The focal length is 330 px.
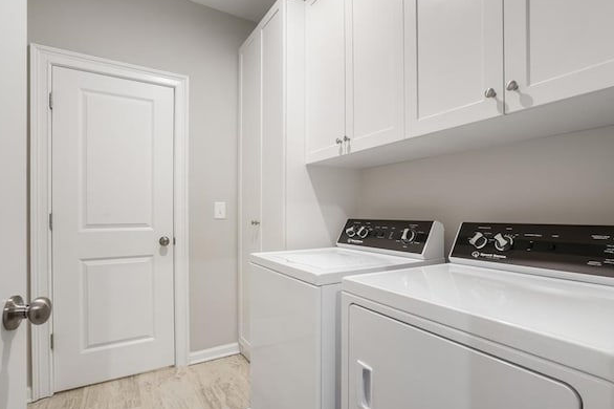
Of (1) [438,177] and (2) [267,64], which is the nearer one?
(1) [438,177]

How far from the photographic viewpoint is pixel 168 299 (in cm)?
234

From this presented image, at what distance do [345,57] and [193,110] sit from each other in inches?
50.9

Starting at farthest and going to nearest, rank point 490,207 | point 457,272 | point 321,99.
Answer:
point 321,99 → point 490,207 → point 457,272

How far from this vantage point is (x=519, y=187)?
1.32 m

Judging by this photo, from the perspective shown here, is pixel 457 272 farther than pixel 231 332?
No

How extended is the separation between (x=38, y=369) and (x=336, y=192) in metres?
2.06

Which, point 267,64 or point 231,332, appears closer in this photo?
point 267,64

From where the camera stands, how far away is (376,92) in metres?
1.46

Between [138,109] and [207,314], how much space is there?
1.53 metres

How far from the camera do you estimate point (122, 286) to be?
2188 millimetres

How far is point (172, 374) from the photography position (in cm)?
222

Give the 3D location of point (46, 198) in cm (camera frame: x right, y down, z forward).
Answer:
(-154, -3, 198)

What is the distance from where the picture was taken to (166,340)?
2321 mm

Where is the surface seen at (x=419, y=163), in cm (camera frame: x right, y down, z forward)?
(60, -22, 176)

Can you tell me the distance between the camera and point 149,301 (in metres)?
2.28

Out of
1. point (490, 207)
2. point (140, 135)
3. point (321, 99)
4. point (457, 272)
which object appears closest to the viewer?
point (457, 272)

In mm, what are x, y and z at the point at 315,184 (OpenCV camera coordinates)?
(55, -122, 1986)

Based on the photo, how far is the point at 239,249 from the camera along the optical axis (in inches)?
101

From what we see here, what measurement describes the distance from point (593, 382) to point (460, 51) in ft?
3.26

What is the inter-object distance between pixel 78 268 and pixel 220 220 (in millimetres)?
935

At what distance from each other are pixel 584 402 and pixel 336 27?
5.65 feet

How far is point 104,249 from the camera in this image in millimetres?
2138
